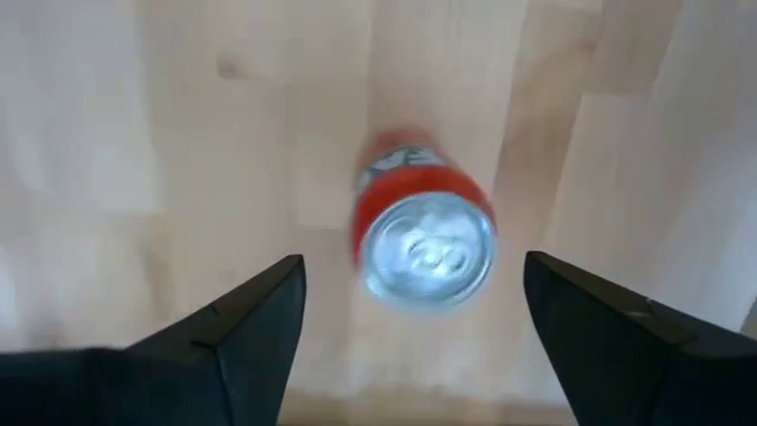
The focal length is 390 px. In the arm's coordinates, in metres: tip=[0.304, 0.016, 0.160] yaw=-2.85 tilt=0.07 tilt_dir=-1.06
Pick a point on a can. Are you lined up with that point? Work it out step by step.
Can: pixel (424, 226)
Going straight down, the gripper lands at: (405, 226)
Gap right in the image ≈ 0.007 m
Gap up in the image ≈ 0.000 m
Image right, in the arm's axes = (cos(yaw), sin(yaw)) = (cos(-2.85), sin(-2.85)) = (-0.958, -0.287)
Image up, in the arm's axes = (-sin(yaw), cos(yaw)) = (0.287, -0.958)
Move = gap right × image right + gap up × image up = 0.007 × (-0.958, -0.287) + 0.000 × (0.287, -0.958) = (-0.007, -0.002) m
New position = tip + move = (0.304, 0.016) + (-0.007, -0.002) = (0.297, 0.014) m
Length of the move = √((-0.007)² + (-0.002)²) = 0.007 m
Lined up (within 0.02 m)? 0.007 < 0.02, so yes
